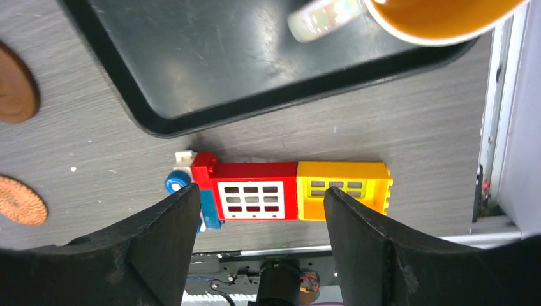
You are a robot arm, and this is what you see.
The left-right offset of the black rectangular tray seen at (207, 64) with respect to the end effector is 5.8 centimeters left.
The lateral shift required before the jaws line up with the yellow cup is 10.8 centimeters right.
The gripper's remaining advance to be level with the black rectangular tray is 17.4 centimeters.
